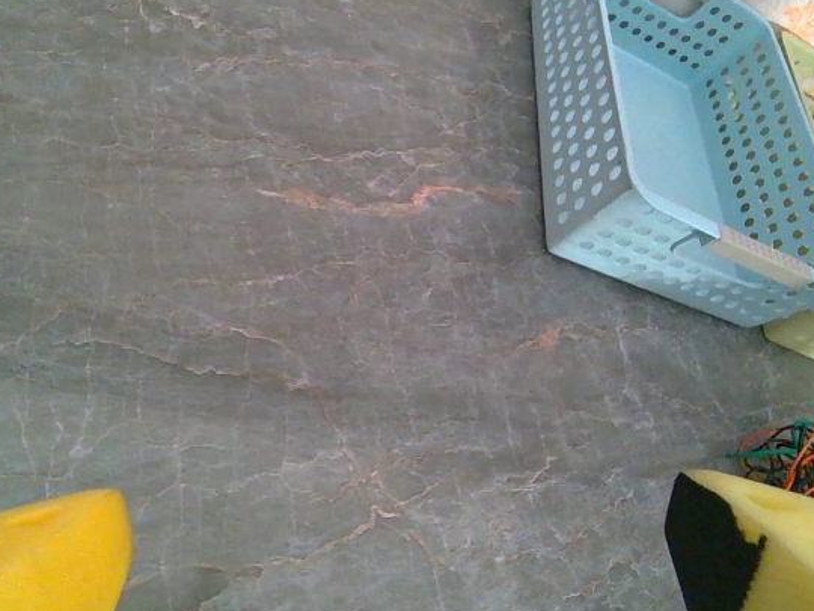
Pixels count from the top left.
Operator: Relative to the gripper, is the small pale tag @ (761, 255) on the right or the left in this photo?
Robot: Right
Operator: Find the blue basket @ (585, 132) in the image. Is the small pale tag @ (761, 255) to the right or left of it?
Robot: Right
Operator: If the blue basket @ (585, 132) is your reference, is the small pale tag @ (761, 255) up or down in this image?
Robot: Down
